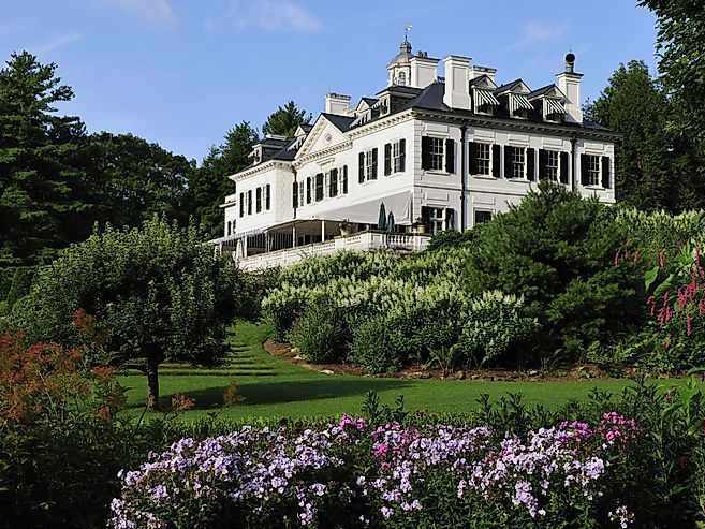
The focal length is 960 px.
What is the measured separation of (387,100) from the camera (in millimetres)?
40913

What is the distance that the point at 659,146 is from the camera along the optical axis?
184ft

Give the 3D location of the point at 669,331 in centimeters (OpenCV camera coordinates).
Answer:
(713, 150, 2182)

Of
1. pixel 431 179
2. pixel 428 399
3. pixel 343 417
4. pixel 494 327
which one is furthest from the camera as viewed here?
pixel 431 179

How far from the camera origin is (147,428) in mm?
8302

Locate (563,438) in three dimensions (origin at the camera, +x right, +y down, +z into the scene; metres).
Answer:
(1.56, 1.28, 7.12)

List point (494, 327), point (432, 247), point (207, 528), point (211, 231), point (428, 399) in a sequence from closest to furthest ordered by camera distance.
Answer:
point (207, 528) → point (428, 399) → point (494, 327) → point (432, 247) → point (211, 231)

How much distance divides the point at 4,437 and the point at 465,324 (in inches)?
603

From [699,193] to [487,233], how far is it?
122ft

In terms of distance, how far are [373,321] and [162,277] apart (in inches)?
315

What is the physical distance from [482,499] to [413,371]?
14.3 m

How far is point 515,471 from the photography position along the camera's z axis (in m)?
6.75

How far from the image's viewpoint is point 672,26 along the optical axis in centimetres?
2539

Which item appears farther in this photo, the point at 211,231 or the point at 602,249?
the point at 211,231

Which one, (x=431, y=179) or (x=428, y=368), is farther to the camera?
(x=431, y=179)

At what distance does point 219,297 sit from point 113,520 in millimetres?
8434

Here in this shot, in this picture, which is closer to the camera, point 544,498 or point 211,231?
point 544,498

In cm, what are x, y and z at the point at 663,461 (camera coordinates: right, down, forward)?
(240, 152, 746)

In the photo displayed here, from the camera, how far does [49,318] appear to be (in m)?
14.2

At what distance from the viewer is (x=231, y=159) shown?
6572 centimetres

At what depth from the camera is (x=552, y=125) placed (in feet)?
136

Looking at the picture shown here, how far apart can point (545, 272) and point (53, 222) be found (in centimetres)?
3528

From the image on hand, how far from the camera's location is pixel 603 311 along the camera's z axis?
22.5m
